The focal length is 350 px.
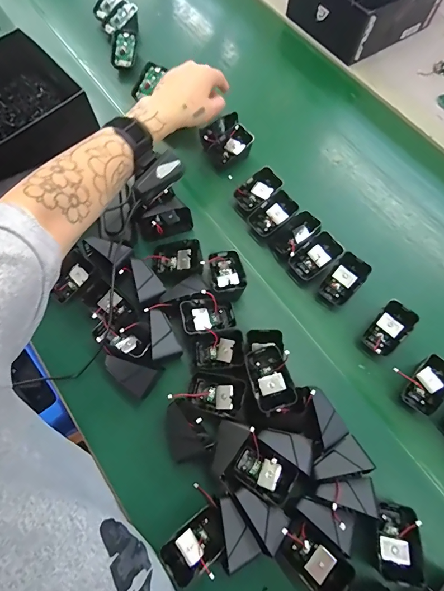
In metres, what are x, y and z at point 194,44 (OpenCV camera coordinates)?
(-0.096, -0.889, 1.252)

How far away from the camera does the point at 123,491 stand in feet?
1.28

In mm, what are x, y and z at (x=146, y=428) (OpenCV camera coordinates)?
(-89, 156, 417)

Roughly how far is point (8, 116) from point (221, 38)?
984 mm

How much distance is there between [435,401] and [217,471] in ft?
0.89

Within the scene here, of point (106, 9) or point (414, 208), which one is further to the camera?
point (106, 9)

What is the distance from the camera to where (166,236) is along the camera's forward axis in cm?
51.7

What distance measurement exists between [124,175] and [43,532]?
1.115ft

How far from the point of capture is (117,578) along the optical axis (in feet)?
0.76

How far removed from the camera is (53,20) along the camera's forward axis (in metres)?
0.81

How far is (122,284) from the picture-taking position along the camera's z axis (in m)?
0.49

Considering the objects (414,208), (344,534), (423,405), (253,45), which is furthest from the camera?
(253,45)

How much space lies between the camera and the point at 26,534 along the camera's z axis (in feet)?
0.65

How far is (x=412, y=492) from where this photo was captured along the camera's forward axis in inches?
16.84

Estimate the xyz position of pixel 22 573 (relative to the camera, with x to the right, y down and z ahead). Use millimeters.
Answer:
(-104, 146, 185)

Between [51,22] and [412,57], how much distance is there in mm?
784

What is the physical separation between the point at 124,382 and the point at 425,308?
41.0cm

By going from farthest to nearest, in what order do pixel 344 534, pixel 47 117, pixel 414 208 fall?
1. pixel 414 208
2. pixel 47 117
3. pixel 344 534

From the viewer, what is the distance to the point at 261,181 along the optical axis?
1.744ft

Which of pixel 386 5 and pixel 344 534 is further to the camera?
pixel 386 5

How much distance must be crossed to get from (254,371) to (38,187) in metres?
0.29

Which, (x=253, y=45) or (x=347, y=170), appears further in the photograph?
(x=253, y=45)

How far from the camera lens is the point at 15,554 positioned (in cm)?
18.7
